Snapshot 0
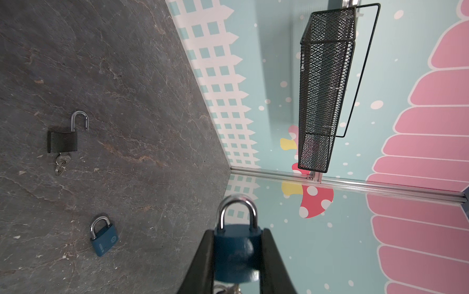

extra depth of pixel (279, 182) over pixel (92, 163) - 60.2 cm
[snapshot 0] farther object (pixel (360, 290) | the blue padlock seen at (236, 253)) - pixel (360, 290)
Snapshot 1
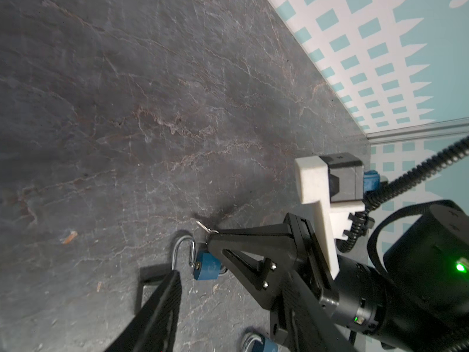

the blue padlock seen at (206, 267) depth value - 19.8 cm
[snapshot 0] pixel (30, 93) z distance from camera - 22.6 cm
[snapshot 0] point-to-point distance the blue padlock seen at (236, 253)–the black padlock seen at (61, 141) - 30.2 cm
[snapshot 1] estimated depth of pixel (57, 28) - 12.8 cm
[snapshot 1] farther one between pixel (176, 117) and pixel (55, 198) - pixel (176, 117)
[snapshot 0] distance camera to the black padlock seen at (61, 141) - 25.2 cm
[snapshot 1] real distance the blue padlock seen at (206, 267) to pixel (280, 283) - 7.2 cm
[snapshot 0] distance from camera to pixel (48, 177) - 25.2 cm
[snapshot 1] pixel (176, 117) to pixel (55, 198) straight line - 10.8 cm
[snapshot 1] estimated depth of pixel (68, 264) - 13.1 cm
